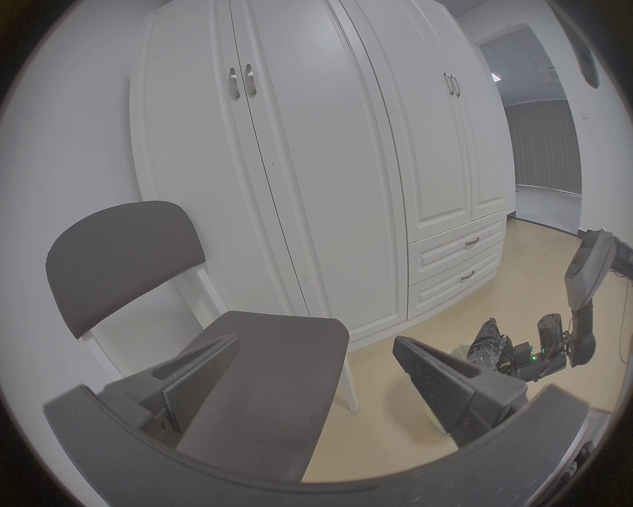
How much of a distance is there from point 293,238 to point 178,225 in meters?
0.318

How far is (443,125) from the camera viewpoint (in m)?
0.446

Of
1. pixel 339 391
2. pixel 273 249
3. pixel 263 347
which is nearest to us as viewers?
pixel 263 347

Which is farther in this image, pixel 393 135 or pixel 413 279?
pixel 413 279

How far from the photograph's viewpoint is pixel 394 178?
483 millimetres

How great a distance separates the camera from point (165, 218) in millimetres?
334

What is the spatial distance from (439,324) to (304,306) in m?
0.669

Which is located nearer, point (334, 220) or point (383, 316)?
point (334, 220)

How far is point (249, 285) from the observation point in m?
0.509

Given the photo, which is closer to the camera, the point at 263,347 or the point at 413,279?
the point at 263,347

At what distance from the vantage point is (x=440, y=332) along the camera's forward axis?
0.641 metres

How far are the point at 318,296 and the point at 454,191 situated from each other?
66.5cm

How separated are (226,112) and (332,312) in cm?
71.3

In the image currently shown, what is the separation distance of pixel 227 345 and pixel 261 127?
0.496 meters

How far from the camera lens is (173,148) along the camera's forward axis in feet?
1.122

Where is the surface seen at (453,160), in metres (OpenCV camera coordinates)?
(0.531, -0.364, 0.496)

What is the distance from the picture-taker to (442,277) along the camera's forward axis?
652 mm

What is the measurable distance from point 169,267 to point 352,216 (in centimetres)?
51.0

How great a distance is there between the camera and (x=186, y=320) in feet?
1.922

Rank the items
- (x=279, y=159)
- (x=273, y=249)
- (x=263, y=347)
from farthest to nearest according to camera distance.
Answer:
(x=273, y=249) > (x=279, y=159) > (x=263, y=347)

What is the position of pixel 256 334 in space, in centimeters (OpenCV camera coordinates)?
(-13.2, 17.5, 34.3)

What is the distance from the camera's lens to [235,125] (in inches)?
14.25

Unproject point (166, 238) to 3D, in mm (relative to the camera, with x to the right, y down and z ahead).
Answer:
(-363, -38, 330)
